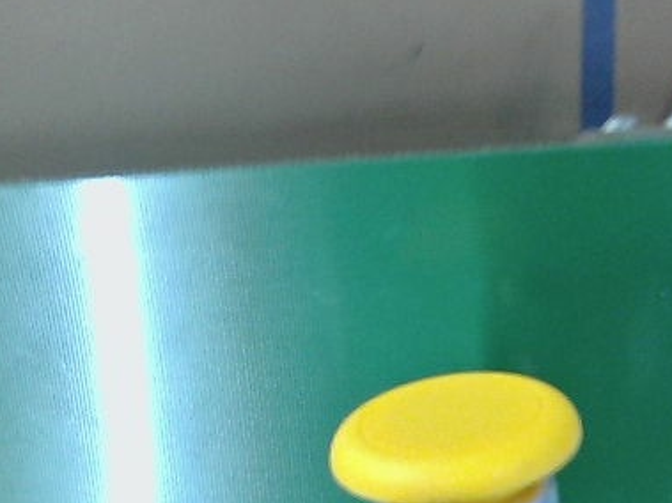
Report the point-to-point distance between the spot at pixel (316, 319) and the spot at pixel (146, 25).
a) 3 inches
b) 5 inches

b) 5 inches

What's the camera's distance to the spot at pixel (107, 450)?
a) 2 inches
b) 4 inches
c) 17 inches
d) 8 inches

d) 8 inches

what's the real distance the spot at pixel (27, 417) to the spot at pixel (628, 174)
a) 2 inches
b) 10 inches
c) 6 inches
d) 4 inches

c) 6 inches

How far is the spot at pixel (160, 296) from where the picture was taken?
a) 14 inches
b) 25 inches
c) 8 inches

c) 8 inches

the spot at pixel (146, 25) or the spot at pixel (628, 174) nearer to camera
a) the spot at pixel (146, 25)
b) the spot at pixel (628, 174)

b) the spot at pixel (628, 174)

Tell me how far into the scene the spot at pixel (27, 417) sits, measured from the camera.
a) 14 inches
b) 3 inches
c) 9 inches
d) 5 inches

c) 9 inches

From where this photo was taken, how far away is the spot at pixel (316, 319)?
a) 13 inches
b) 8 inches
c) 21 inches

b) 8 inches

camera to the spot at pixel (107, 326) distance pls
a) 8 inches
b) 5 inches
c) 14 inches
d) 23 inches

a) 8 inches

